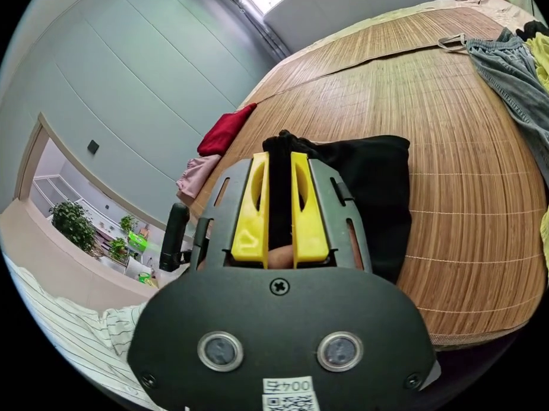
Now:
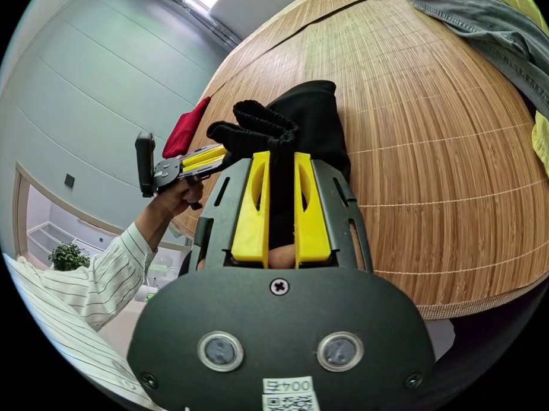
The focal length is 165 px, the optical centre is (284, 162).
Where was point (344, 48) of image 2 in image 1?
[413, 101]
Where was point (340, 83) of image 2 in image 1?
[411, 139]
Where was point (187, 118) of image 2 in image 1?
[229, 120]
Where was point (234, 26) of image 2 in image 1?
[285, 36]
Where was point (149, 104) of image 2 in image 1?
[190, 94]
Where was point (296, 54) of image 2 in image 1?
[361, 89]
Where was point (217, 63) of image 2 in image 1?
[264, 70]
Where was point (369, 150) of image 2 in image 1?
[431, 212]
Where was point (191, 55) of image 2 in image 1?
[239, 56]
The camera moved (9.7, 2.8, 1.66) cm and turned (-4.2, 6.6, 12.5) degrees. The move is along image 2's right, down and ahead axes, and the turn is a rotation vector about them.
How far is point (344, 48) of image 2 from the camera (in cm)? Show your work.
In image 1: (413, 101)
Lens distortion: too large to triangulate
Depth by eye ≈ 31.4 cm
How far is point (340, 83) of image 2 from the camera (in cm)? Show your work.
In image 1: (411, 139)
Lens distortion: too large to triangulate
Depth by eye ≈ 27.2 cm
